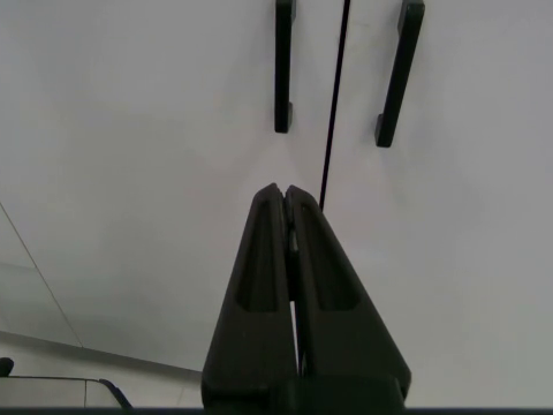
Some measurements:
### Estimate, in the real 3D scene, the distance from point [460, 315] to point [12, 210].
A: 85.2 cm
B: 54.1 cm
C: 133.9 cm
B

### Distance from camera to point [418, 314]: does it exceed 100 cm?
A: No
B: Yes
A

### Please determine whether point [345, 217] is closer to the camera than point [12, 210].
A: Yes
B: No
A

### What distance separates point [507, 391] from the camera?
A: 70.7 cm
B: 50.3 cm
B

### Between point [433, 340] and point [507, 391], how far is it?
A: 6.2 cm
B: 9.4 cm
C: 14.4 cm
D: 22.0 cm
C

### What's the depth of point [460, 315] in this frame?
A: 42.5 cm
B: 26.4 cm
A

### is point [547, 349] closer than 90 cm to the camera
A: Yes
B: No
A

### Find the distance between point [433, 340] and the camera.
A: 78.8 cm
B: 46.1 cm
B

